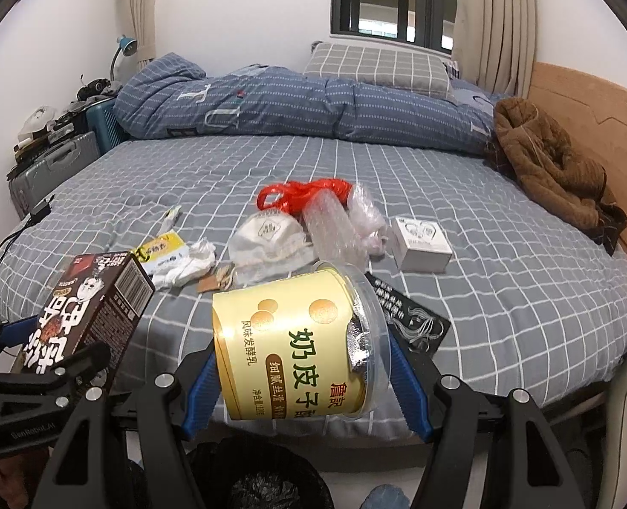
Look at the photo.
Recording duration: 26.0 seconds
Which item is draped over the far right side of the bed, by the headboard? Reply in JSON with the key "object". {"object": "brown fuzzy blanket or garment"}
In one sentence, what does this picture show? A gripper holds a yellow tub with Chinese writing in front of a bed with a grey checked sheet, on which a red plastic bag, a white box and other small items are scattered.
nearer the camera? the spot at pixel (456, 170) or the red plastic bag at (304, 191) red plastic bag at (304, 191)
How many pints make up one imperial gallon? Eight pints
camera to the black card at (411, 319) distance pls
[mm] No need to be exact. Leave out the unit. 263
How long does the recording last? 26.0 seconds
